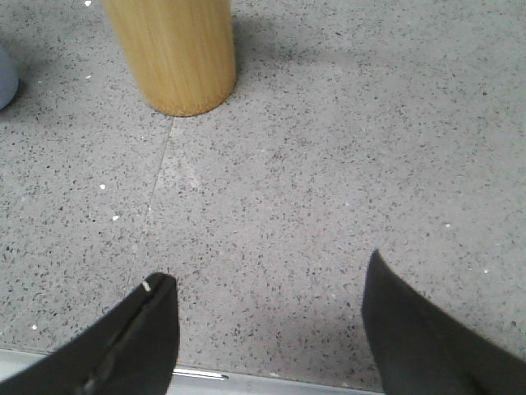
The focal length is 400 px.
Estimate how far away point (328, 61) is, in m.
0.337
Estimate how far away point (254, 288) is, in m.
0.250
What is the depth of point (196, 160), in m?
0.295
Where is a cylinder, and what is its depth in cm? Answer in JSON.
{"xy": [168, 49], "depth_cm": 25.9}
